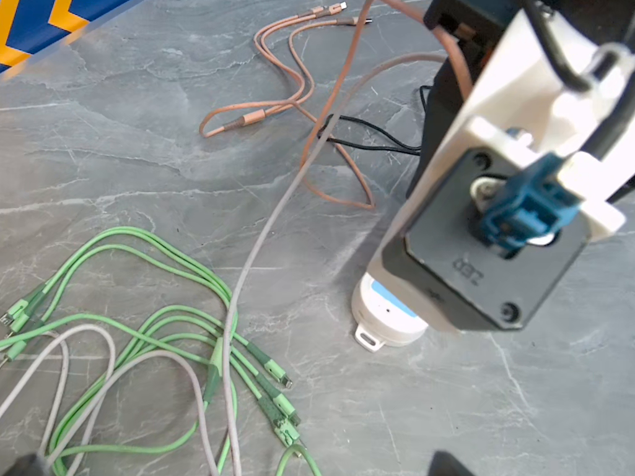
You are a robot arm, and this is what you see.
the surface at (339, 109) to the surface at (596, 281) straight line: 10 inches
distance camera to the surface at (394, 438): 11 inches
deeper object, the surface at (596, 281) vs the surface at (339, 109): The surface at (339, 109)
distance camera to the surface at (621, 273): 14 inches
